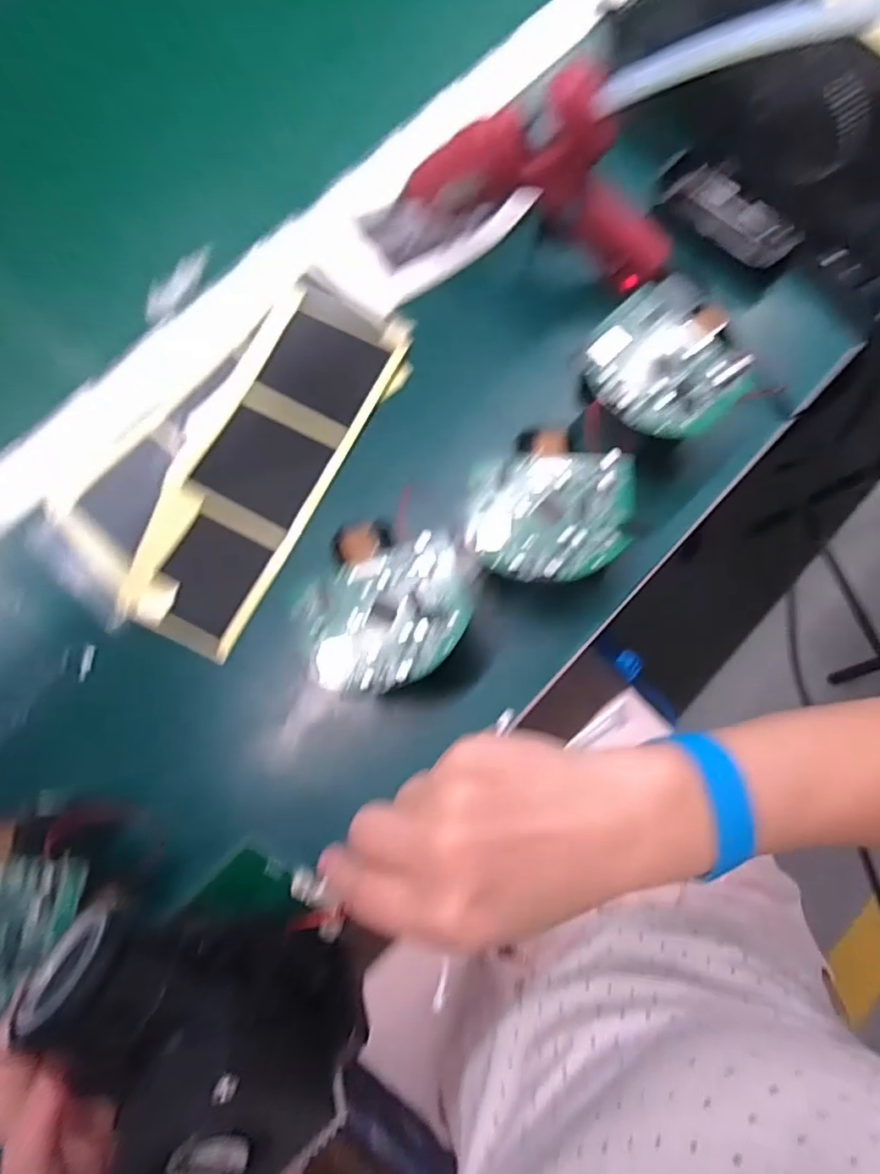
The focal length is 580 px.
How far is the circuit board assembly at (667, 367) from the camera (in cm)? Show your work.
Endpoints: (611, 414), (717, 310)
Physical span ≈ 9.1 cm
Span in the image = sqrt((717 - 611)^2 + (414 - 310)^2) = 148 px
Depth = focal length * physical span / span in the image = 580 * 9.1 / 148 = 35.7 cm
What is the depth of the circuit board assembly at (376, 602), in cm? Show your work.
Endpoints: (296, 609), (475, 609)
Physical span ≈ 10.1 cm
Span in the image = 475 - 296 = 179 px
Depth = focal length * physical span / span in the image = 580 * 10.1 / 179 = 32.7 cm
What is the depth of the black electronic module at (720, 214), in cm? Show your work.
Endpoints: (664, 170), (786, 260)
Physical span ≈ 11.4 cm
Span in the image = sqrt((786 - 664)^2 + (260 - 170)^2) = 152 px
Depth = focal length * physical span / span in the image = 580 * 11.4 / 152 = 43.5 cm
